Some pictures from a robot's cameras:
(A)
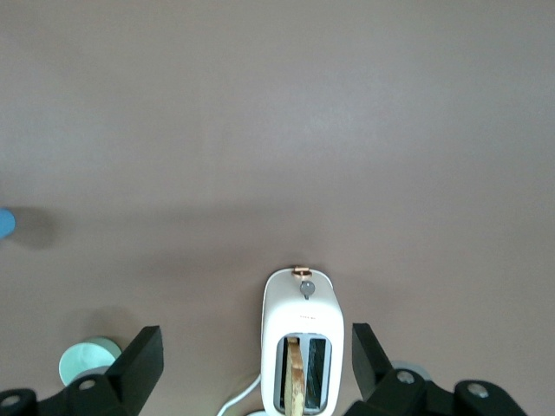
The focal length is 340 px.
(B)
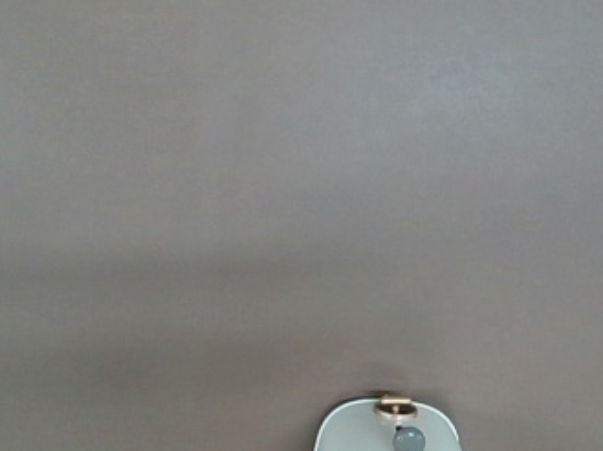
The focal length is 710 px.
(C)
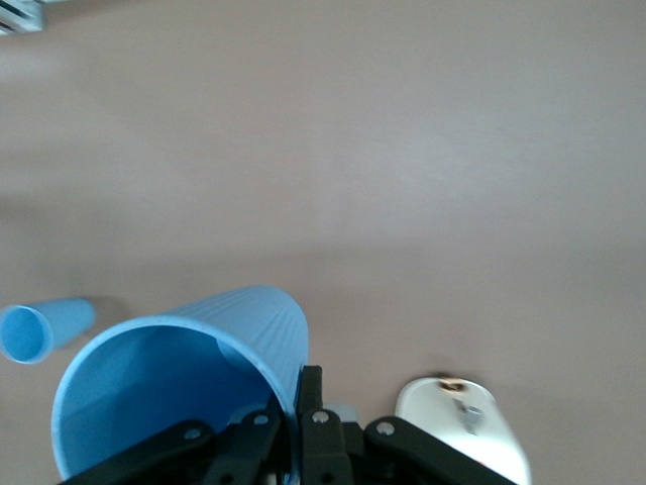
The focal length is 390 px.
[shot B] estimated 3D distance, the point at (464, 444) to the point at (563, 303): 16.6 cm.
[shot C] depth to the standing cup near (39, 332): 58.6 cm.
